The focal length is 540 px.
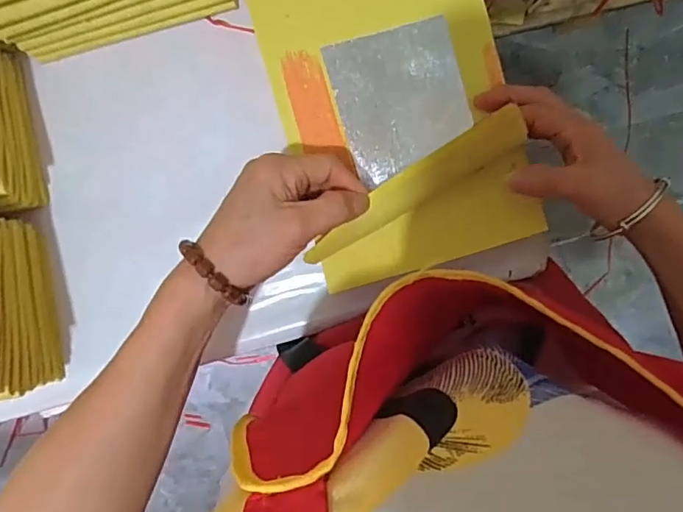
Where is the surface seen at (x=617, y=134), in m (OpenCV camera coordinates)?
(0.680, -0.300, 1.252)

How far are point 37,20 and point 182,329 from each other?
0.833 feet

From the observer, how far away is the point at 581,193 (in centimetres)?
31.8

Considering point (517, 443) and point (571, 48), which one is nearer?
point (517, 443)

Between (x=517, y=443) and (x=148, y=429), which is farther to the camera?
(x=148, y=429)

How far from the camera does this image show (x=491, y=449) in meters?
0.158

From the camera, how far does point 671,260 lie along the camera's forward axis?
32.1 cm

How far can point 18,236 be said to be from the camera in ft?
1.312

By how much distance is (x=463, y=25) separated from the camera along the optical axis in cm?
35.7

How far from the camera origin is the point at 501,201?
0.356 meters

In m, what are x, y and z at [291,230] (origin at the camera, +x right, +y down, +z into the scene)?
(-0.027, -0.015, 0.297)

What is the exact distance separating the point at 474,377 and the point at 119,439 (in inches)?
7.88

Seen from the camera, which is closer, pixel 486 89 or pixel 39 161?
pixel 486 89

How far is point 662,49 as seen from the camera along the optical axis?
4.078 ft

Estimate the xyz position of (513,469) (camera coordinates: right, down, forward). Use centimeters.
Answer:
(4.9, 6.0, 15.1)

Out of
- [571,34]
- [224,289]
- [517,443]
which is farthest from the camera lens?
[571,34]

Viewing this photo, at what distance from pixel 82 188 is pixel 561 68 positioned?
1.215 metres

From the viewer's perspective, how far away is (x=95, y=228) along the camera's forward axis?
16.76 inches

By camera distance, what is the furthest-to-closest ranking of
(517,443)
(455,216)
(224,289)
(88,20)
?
(88,20) > (455,216) > (224,289) > (517,443)

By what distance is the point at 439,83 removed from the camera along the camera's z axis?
0.363 meters

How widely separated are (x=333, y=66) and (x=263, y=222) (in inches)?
5.28

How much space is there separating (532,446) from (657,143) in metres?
1.321

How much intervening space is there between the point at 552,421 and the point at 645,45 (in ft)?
4.596
